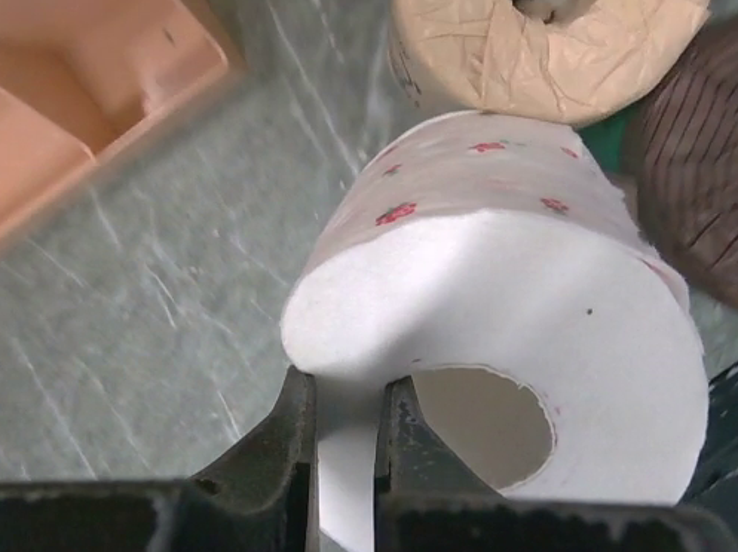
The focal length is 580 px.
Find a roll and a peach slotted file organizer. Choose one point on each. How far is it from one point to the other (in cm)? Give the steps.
Roll: pixel (481, 264), depth ≈ 11.4 cm
Peach slotted file organizer: pixel (72, 57), depth ≈ 30.4 cm
Offset in the image plane ≈ 22.3 cm
Depth offset = 30.4 − 11.4 = 19.0 cm
Straight-line distance = √(offset in the image plane² + depth offset²) = √(22.3² + 19.0²) = 29.3 cm
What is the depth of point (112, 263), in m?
0.344
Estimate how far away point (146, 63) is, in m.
0.306
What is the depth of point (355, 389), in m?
0.133
